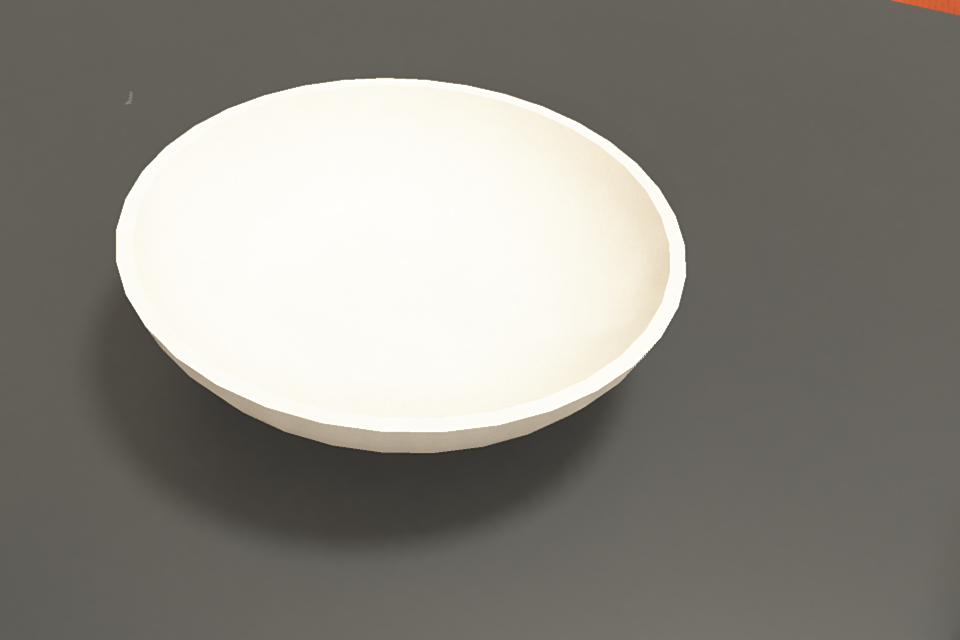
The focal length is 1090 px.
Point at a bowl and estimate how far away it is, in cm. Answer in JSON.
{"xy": [400, 263], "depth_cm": 24.1}
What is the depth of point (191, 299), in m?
0.215
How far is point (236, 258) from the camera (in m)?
0.232
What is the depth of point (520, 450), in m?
0.209
